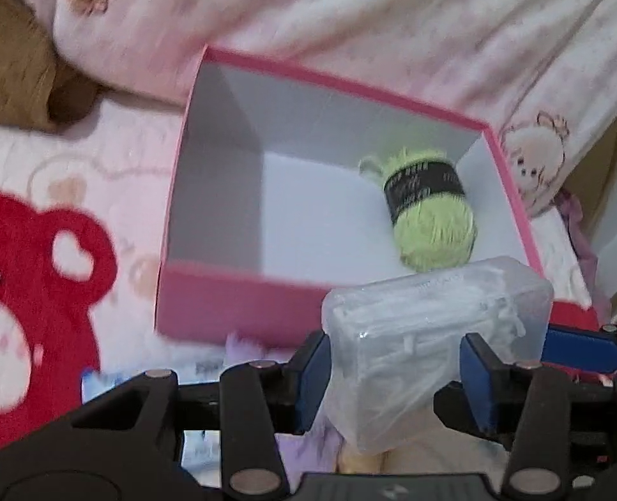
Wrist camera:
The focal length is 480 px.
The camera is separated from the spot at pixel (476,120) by 43.0 centimetres.
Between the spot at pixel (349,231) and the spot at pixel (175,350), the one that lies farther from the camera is the spot at pixel (349,231).
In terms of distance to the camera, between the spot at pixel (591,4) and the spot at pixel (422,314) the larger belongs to the spot at pixel (591,4).
